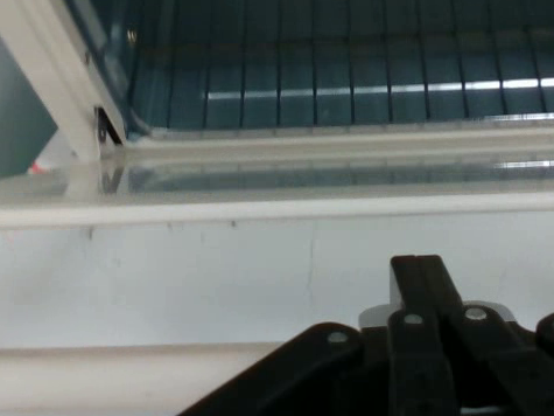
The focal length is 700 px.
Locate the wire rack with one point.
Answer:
(406,82)

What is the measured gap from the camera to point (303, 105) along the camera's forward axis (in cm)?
49.7

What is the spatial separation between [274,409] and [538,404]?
4.3 centimetres

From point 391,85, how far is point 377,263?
0.473 ft

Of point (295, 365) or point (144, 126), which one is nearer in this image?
point (295, 365)

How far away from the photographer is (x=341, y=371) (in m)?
0.133

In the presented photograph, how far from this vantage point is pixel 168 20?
1.769ft

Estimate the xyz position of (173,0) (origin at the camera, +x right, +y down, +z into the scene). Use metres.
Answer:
(-0.079, -0.159, 0.550)

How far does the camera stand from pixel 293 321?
0.404 m

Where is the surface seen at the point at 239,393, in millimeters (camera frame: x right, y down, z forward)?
(-6, 32, 122)

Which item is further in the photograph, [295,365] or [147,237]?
[147,237]

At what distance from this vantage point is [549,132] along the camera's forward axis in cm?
42.9

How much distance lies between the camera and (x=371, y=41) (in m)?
0.519

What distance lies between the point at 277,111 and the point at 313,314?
160 mm

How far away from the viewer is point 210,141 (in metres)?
0.453

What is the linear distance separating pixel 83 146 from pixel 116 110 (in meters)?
0.030

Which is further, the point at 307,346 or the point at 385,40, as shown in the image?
the point at 385,40

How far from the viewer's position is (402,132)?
1.454 ft
